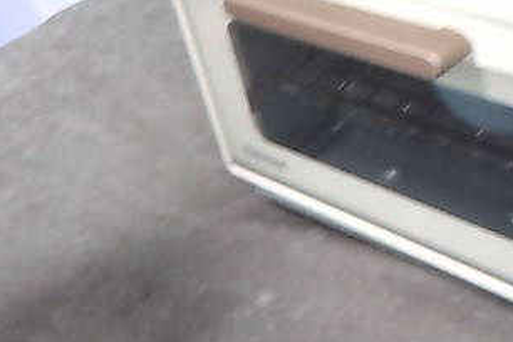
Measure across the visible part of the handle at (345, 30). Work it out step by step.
True size ≈ 2.3 cm
Edges: (340, 52), (352, 8)
Size in pixels = √((352 - 340)² + (52 - 8)²) = 46 px
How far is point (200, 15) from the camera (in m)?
0.458
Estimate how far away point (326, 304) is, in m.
0.493
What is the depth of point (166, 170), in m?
0.614
